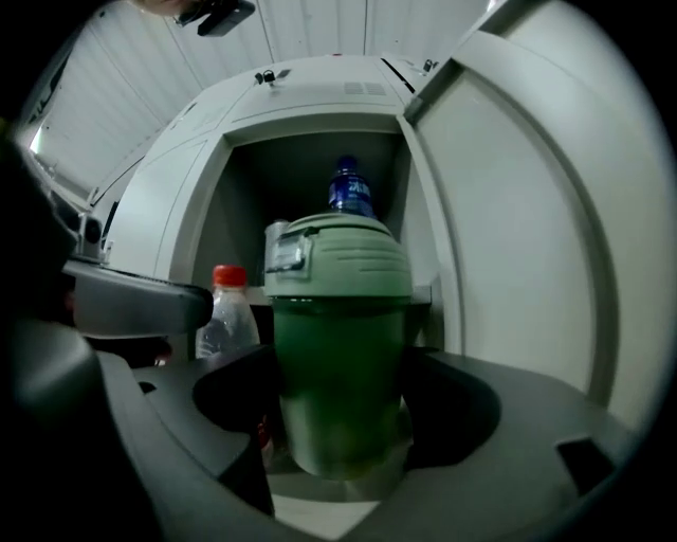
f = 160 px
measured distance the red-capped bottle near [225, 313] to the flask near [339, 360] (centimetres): 10.8
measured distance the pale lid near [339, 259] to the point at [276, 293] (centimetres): 3.8
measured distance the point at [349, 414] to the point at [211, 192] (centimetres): 25.9
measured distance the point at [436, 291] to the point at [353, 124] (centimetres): 22.6
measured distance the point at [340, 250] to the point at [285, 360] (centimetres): 7.1
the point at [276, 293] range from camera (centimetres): 8.2
